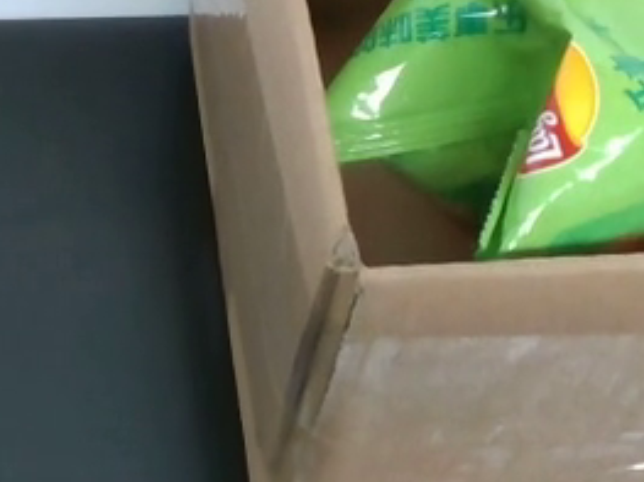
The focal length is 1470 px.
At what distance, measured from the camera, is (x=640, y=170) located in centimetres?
35.3

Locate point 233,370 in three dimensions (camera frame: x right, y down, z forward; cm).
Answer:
(-2.8, 4.2, 47.7)

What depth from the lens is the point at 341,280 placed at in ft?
1.038

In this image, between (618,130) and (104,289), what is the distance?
0.654ft

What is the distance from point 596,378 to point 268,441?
100mm

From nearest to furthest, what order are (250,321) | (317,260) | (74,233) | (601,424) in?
1. (317,260)
2. (601,424)
3. (250,321)
4. (74,233)

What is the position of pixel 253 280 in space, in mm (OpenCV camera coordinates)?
(-19, 11, 423)

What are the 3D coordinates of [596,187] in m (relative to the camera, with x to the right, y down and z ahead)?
(0.062, -0.012, 0.351)

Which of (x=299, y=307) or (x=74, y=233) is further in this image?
(x=74, y=233)

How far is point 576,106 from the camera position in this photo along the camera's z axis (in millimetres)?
350

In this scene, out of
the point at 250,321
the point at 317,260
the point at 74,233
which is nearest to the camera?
the point at 317,260

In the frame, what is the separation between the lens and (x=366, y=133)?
400mm

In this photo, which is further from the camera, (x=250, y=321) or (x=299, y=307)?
(x=250, y=321)

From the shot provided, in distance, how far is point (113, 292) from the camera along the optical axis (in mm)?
489

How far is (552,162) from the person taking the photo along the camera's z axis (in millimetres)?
348

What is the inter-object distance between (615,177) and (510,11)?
6.3 centimetres

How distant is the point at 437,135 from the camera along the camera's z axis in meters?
0.404

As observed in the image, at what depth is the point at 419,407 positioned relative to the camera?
1.179ft

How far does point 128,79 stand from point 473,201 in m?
0.177

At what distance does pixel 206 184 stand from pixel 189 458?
112 mm

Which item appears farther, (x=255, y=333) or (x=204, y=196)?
(x=204, y=196)

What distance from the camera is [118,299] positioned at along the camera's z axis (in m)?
0.487

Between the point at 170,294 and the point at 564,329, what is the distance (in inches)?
7.31
